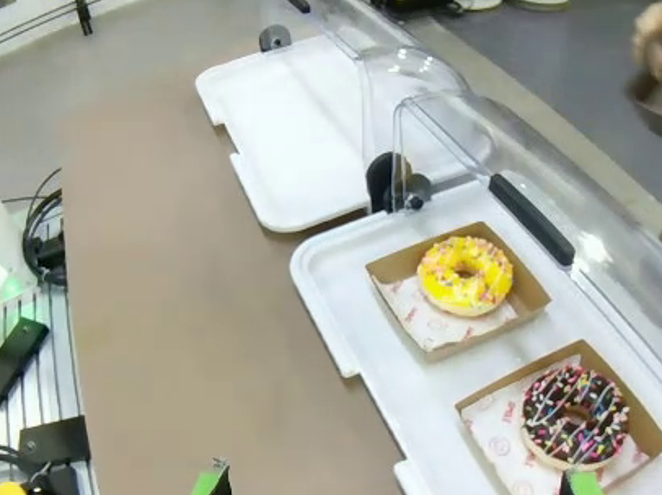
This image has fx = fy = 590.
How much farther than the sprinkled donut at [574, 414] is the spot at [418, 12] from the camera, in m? 2.45 metres
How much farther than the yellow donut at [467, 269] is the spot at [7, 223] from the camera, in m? 0.28 metres
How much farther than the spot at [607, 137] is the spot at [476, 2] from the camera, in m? 0.82 metres
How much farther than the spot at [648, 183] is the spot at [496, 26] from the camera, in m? 0.90 metres
